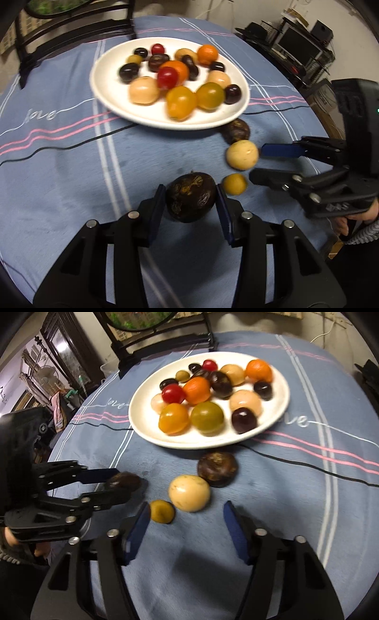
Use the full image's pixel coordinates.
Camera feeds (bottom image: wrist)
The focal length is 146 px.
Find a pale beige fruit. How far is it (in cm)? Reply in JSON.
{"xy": [189, 492], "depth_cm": 12.6}
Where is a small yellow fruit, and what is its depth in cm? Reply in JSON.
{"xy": [162, 511], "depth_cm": 14.0}
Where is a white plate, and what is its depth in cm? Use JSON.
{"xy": [142, 425], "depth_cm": 19.6}
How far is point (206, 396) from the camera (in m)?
0.193
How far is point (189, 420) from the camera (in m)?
0.179
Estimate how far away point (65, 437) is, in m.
0.349
